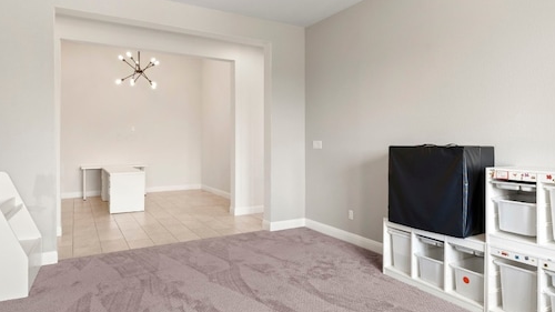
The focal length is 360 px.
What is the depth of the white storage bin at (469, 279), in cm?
257.6
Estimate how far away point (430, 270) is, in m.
2.854
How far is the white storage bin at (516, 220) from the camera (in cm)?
234.6
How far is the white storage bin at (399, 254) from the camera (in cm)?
311.7
